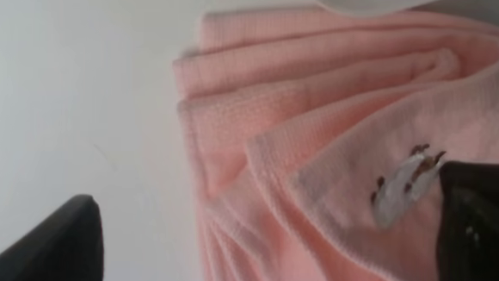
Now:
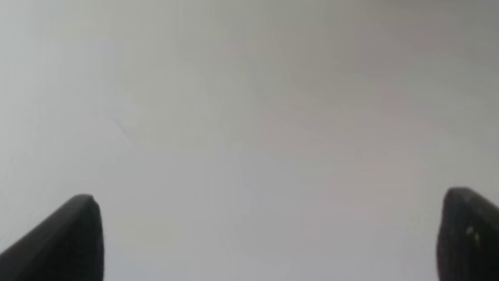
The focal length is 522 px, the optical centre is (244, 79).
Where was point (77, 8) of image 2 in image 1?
[51, 34]
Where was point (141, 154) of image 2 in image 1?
[120, 177]
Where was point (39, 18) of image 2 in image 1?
[14, 45]
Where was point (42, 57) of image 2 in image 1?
[19, 82]
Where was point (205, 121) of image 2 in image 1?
[183, 144]
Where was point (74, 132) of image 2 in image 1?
[52, 155]
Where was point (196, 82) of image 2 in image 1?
[173, 105]
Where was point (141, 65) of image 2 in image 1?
[117, 89]
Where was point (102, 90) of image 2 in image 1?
[79, 114]
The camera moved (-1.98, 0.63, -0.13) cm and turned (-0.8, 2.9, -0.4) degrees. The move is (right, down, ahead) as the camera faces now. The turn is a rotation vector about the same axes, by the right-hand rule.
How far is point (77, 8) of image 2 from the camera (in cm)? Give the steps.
In image 1: (51, 34)
Lens distortion: small
With the camera's turn undone = (51, 34) rotated by (0.8, -2.9, 0.4) degrees = (20, 24)
Shift in x = 20 - 77 = -57 px
Pixels from centre = 20 - 244 = -224 px
Depth = (focal length × move right - pixels from centre × move ahead) / shift = (522 × (-1.98) - (-224) × (-0.13)) / (-57) = (-1033.56 - 29.12) / (-57) = -1062.68 / (-57) = 18.6 cm
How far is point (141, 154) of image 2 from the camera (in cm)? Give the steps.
In image 1: (120, 177)
Lens distortion: small
With the camera's turn undone = (120, 177) rotated by (0.8, -2.9, 0.4) degrees = (91, 170)
Shift in x = 91 - 141 = -50 px
Pixels from centre = 91 - 244 = -153 px
Depth = (focal length × move right - pixels from centre × move ahead) / shift = (522 × (-1.98) - (-153) × (-0.13)) / (-50) = (-1033.56 - 19.89) / (-50) = -1053.45 / (-50) = 21.1 cm
